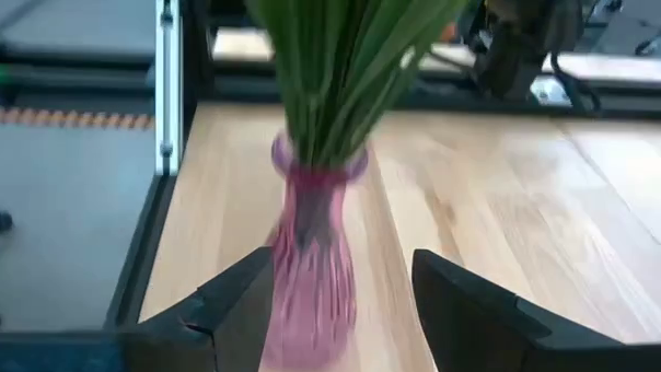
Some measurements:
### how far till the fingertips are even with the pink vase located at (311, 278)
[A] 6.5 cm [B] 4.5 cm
[B] 4.5 cm

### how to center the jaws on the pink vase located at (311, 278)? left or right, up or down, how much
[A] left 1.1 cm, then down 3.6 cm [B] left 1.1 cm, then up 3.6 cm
[A] left 1.1 cm, then down 3.6 cm

